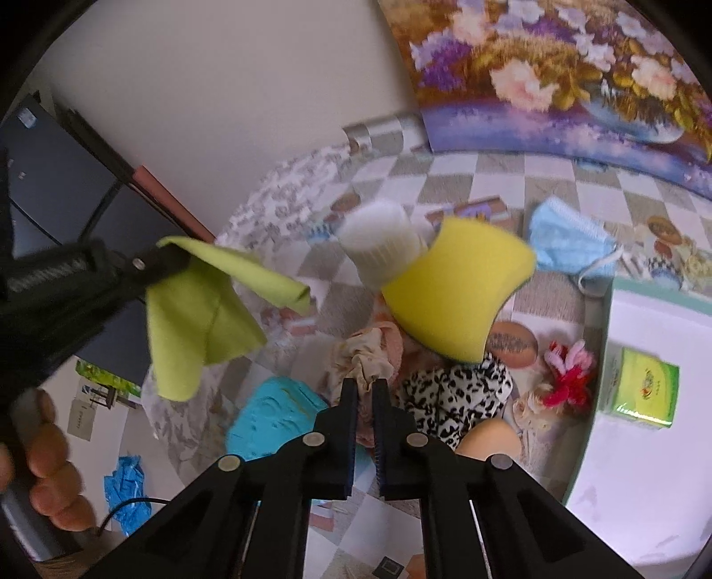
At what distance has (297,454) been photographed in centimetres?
6.7

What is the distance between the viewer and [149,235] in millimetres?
1021

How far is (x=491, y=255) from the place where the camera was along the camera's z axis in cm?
15.4

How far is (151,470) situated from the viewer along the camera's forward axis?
1.103 metres

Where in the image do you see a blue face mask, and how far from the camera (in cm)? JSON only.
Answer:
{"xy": [565, 241], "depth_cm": 17.9}

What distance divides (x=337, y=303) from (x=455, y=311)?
0.550 ft

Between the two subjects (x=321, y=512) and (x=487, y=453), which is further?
(x=321, y=512)

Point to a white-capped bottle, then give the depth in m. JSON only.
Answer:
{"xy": [378, 236], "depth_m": 0.168}

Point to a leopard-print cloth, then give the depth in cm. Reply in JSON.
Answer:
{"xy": [453, 396], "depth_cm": 15.0}

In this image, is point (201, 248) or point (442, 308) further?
point (442, 308)

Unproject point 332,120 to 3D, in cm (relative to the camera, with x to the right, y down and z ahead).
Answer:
(-5.9, -40.7, 47.1)

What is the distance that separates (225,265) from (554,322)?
237 millimetres

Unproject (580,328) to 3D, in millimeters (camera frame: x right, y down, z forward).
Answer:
(175, 11, 167)

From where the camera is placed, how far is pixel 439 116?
0.293 m

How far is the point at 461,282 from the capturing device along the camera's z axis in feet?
0.507

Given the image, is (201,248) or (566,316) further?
(566,316)

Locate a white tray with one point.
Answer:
(645, 468)

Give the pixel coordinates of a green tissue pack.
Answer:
(640,387)

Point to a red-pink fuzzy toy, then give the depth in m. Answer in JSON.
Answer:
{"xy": [570, 373], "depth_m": 0.144}

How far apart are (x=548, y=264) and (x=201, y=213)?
4.848 ft

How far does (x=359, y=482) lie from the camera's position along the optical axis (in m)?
0.197

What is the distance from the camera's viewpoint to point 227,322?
0.160m

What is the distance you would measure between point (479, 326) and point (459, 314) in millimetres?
14
